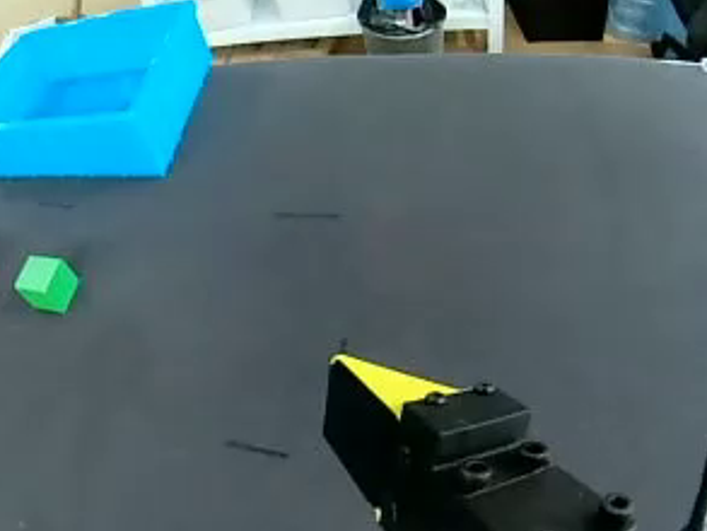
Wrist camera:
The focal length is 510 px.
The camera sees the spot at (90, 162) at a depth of 15 inches.
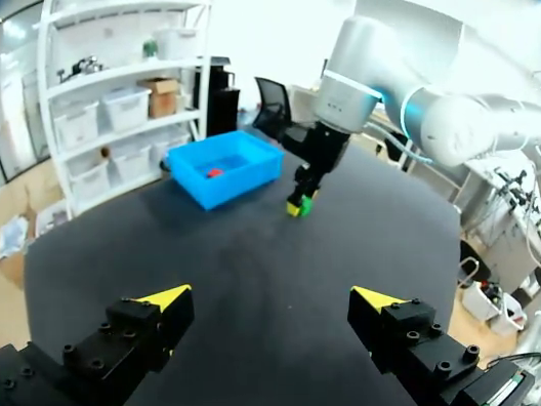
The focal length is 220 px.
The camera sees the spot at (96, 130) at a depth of 37 inches.
